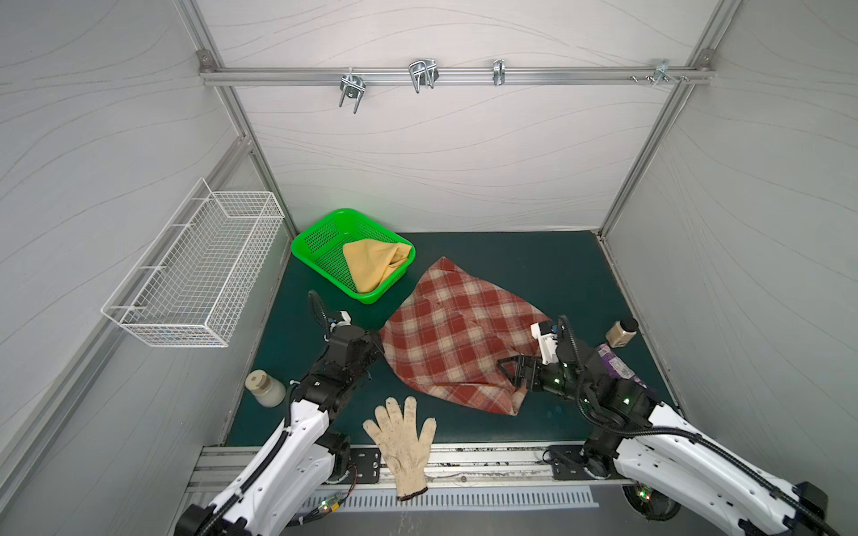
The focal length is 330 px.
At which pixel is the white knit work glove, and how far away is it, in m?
(405, 449), 0.768 m
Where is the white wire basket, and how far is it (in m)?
(190, 285), 0.696 m
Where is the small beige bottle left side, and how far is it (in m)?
(261, 384), 0.764 m
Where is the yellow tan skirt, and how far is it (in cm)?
(372, 259), 107.5 cm
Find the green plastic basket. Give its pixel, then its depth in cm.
(321, 246), 117.6 cm
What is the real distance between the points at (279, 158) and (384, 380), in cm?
74.7
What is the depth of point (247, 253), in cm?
67.5
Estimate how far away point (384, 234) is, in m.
1.125
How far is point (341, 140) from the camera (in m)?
0.984
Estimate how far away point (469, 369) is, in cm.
89.5
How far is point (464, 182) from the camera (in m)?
1.126
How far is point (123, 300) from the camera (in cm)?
57.1
